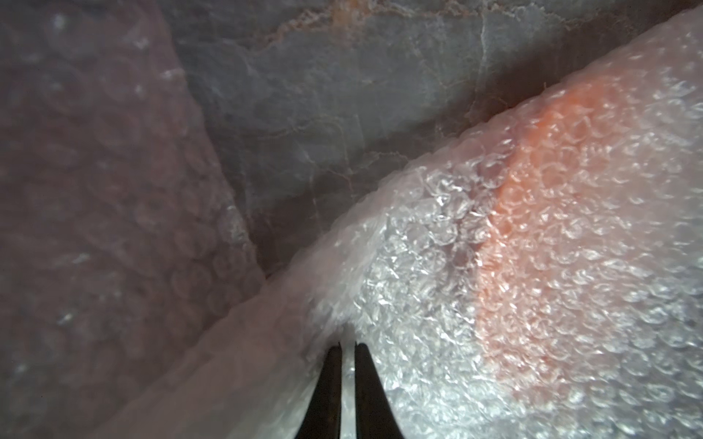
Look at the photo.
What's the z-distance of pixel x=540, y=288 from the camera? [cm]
9.8
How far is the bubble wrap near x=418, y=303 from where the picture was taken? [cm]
9.7
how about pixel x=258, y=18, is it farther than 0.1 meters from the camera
no
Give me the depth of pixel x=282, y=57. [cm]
7.6
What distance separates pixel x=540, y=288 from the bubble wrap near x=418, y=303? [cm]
5.0
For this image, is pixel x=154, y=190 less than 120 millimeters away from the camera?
yes
